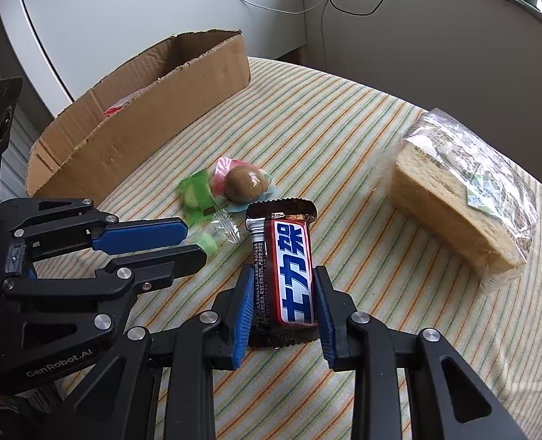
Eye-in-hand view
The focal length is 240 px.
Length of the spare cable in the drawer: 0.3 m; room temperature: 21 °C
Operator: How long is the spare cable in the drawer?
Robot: 0.3 m
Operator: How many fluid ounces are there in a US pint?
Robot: There are 16 US fluid ounces in a US pint.
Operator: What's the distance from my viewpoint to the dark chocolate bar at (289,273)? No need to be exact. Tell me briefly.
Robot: It's about 11 cm away.
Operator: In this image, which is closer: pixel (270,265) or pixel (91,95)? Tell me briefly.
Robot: Pixel (270,265), by the look of it.
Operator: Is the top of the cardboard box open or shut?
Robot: Open
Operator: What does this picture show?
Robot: A black gripper with blue pads is positioned around a dark packet with a blue, white and red label on a striped surface.
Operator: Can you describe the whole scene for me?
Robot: A black gripper with blue pads reaches over a striped cloth towards a dark packet with a blue, white and red label. Small wrapped items in green and pink lie just behind it, with a cardboard box at the upper left. On the right is a tan, bread-like block in clear plastic, and a plain grey panel stands behind everything.
